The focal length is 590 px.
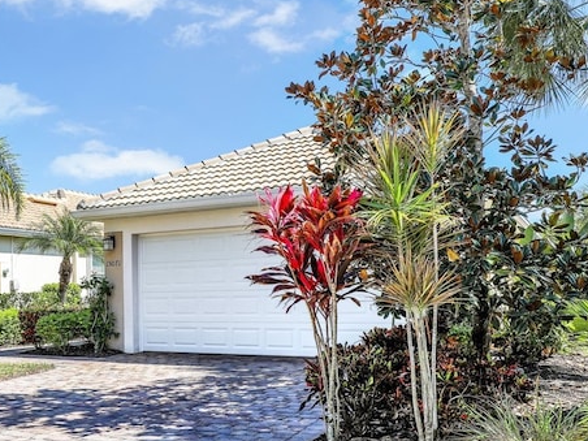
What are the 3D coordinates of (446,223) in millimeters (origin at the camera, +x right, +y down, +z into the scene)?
(1327, 27, 5235)

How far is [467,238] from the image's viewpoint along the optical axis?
212 inches

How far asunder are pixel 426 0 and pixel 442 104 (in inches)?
49.7

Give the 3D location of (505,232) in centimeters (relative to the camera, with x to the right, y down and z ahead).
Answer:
(193, 11, 553)

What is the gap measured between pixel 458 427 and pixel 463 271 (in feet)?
4.59

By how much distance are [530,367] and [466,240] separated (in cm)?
397

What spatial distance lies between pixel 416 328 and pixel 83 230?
50.5ft

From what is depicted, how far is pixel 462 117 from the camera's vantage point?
247 inches

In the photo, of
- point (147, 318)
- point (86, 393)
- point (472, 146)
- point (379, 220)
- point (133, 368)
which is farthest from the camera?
point (147, 318)

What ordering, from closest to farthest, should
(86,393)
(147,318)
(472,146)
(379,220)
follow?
(379,220)
(472,146)
(86,393)
(147,318)

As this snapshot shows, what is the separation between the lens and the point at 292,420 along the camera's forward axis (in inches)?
251

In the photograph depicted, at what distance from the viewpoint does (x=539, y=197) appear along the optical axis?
226 inches

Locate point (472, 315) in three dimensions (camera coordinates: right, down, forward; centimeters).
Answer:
(177, 95, 594)

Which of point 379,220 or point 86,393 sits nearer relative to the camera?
point 379,220

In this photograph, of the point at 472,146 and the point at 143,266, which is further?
the point at 143,266

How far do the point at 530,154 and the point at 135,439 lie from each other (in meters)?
4.80

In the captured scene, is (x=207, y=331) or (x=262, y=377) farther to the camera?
(x=207, y=331)

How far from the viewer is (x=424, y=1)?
21.2 feet

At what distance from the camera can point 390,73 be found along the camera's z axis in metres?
6.47

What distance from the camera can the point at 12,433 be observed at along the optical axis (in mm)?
5978

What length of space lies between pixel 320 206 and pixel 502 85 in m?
2.46

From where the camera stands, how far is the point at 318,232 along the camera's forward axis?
4.91 metres

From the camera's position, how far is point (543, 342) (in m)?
8.75
